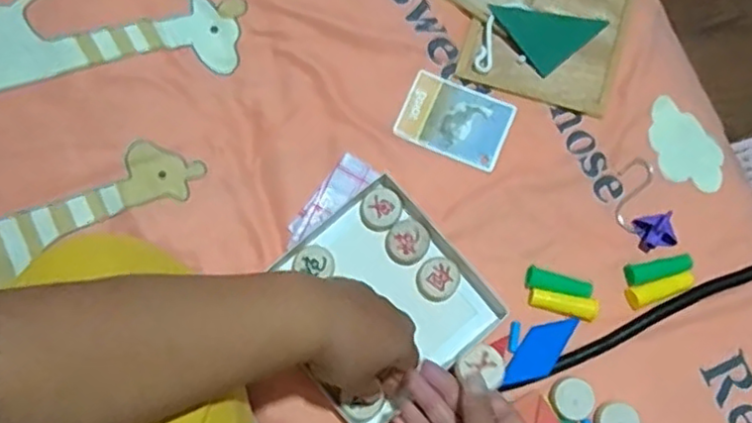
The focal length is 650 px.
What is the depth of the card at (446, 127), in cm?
60.7
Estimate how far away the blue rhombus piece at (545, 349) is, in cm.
55.7
